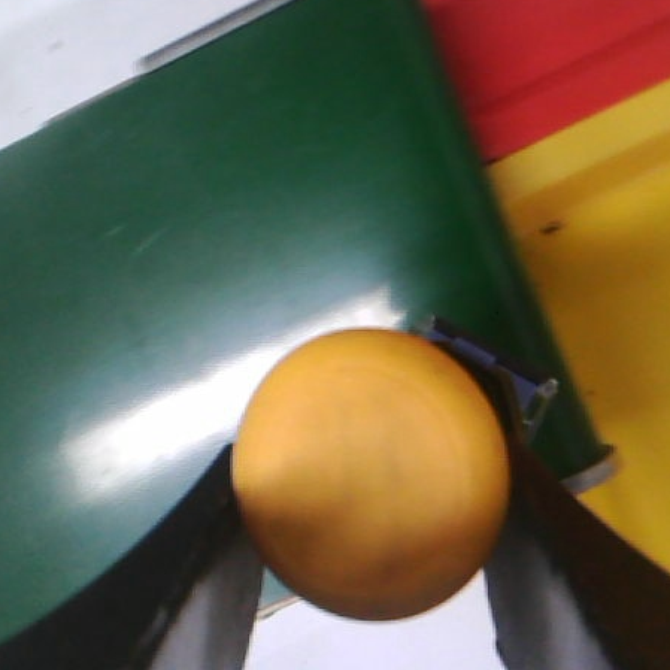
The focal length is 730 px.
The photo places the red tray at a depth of 0.26 metres.
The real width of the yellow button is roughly 0.04 metres.
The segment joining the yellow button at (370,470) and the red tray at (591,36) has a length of 0.21 metres.
